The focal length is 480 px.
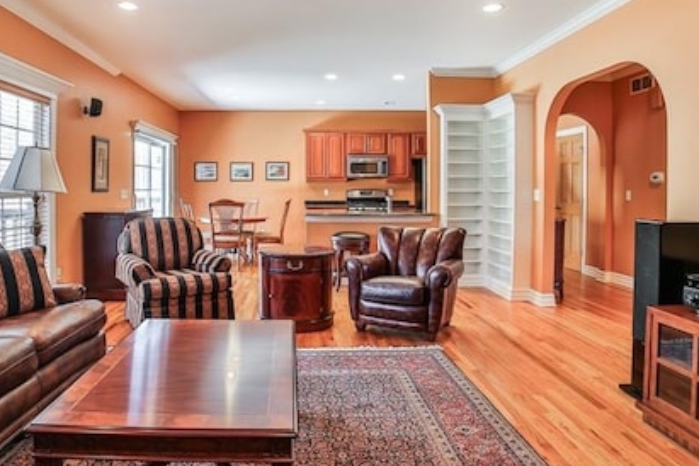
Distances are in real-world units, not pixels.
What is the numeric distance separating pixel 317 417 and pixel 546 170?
363 centimetres

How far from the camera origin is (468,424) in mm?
2558

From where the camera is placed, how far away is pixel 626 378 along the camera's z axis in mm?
3280

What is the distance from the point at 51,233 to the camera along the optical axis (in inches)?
156

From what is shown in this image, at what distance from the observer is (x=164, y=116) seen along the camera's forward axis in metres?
7.28

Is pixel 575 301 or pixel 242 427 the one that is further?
pixel 575 301

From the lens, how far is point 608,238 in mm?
6432

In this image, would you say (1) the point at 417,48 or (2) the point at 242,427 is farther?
(1) the point at 417,48

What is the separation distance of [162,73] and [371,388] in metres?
4.55

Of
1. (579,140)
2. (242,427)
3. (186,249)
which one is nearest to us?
(242,427)

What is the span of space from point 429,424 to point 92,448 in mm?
1642

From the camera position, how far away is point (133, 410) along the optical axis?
1522mm

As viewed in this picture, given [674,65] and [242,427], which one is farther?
[674,65]

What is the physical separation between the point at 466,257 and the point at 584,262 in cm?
196

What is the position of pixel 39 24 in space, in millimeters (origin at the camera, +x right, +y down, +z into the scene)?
(-2551, -1712, 3520)

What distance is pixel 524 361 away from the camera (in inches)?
138

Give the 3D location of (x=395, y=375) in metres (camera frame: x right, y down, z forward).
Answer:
(0.26, 0.88, 3.15)

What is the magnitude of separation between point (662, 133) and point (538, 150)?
1621mm

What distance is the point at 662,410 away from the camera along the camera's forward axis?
2.62 metres

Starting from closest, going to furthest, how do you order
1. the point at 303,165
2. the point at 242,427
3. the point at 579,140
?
the point at 242,427
the point at 579,140
the point at 303,165

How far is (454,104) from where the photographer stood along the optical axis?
5756 mm

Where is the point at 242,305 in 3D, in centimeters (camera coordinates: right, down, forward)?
(-110, 72, 481)

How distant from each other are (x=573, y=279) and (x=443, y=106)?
9.20 ft
